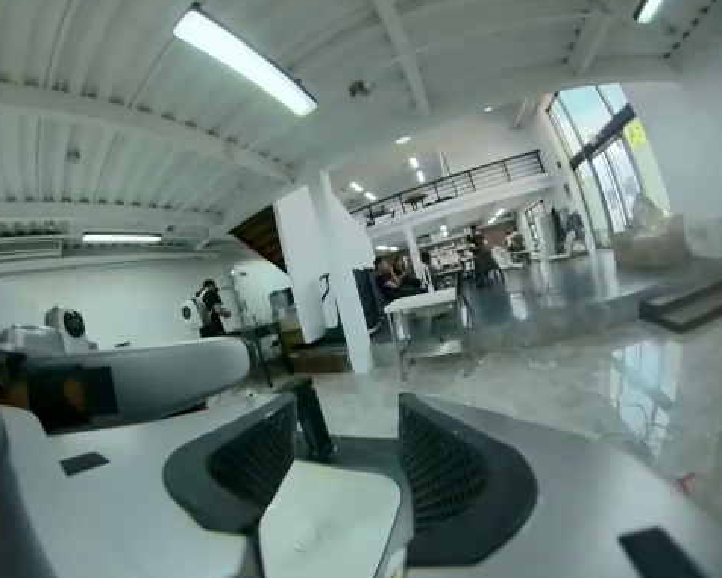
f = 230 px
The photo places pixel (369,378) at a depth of 2.47 metres.
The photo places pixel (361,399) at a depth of 2.06 metres.
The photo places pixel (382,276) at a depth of 3.50 metres.
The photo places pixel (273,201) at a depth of 3.14 metres.
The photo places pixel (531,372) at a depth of 1.68 metres.
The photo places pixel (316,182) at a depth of 2.70 metres.
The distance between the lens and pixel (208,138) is 1.70 metres.
